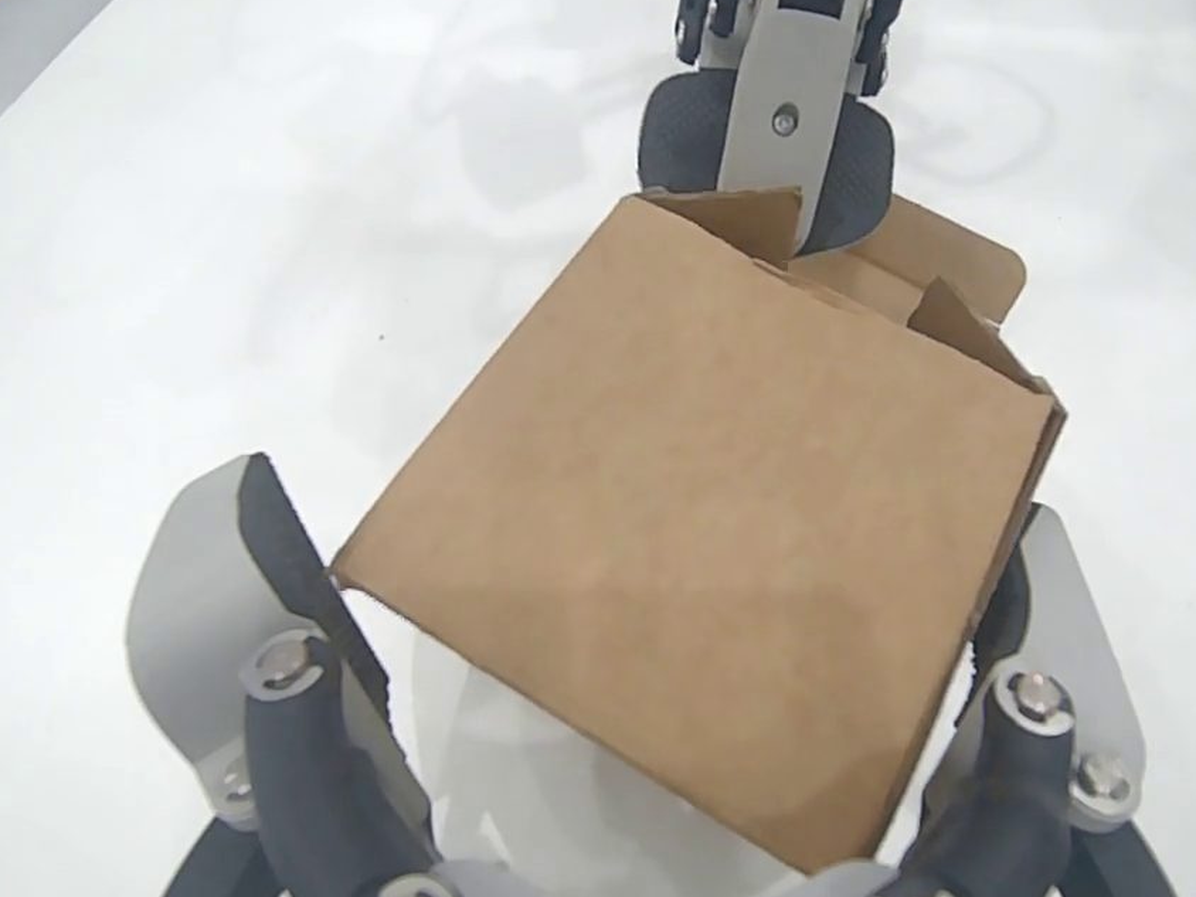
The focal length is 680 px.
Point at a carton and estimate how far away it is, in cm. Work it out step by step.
Pixel: (714, 513)
Edge pixels: (522, 320), (980, 609)
Size in the image = sqrt((980 - 522)^2 + (609 - 320)^2) = 542 px
Real size: about 8.4 cm
Depth = focal length * real size / size in the image = 680 * 8.4 / 542 = 10.5 cm
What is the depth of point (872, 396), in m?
0.108
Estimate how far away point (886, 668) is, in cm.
9.2
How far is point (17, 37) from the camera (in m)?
1.217
